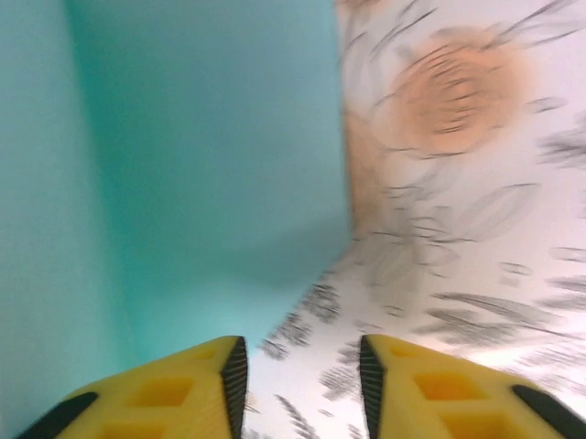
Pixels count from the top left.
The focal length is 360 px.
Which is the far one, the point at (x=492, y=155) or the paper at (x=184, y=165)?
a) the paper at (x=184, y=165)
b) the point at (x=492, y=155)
a
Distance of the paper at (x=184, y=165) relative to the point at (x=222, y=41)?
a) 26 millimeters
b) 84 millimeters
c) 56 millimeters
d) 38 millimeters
d
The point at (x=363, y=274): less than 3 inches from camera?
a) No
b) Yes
a
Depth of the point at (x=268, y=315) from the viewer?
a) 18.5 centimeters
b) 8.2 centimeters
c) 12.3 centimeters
c
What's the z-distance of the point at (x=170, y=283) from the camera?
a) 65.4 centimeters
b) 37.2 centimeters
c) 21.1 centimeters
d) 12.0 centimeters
d
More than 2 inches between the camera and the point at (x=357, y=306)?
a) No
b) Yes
b
